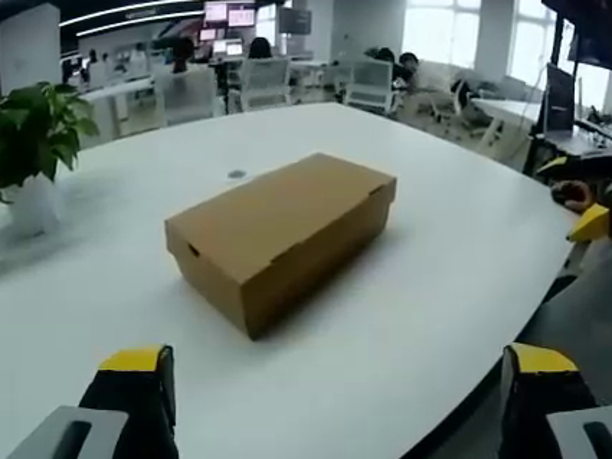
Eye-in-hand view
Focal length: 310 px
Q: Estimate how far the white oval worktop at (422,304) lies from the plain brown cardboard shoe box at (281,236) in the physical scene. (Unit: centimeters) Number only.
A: 19.6
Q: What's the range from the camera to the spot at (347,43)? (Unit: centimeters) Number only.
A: 629.5
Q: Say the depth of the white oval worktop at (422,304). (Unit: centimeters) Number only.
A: 35.8
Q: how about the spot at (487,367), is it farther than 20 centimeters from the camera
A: yes
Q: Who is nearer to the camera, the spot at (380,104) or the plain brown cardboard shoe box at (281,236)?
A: plain brown cardboard shoe box at (281,236)
